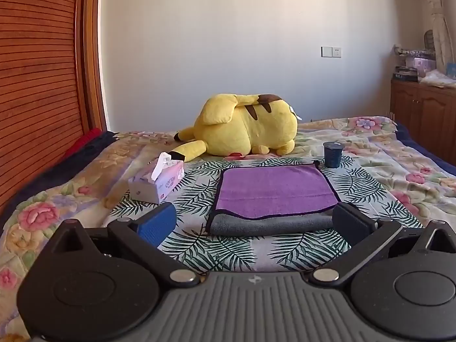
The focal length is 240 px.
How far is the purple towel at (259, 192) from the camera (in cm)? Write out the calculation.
Real size: about 27.6 cm
Edge pixels: (217, 194), (332, 189)
Size in the image = sqrt((332 - 217)^2 + (194 - 189)^2) = 115 px
Distance = focal length * real size / size in the image = 240 * 27.6 / 115 = 57.6 cm
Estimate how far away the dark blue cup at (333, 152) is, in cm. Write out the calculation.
Real size: about 7.8 cm
Edge pixels: (333, 141), (333, 167)
Size in the image = 167 - 141 = 26 px
Distance = focal length * real size / size in the image = 240 * 7.8 / 26 = 72.0 cm
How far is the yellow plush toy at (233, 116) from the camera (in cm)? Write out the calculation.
Real size: about 21.0 cm
Edge pixels: (232, 94), (235, 152)
Size in the image = sqrt((235 - 232)^2 + (152 - 94)^2) = 58 px
Distance = focal length * real size / size in the image = 240 * 21.0 / 58 = 86.9 cm
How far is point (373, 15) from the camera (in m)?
1.631
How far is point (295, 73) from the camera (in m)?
1.784
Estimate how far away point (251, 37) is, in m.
1.681
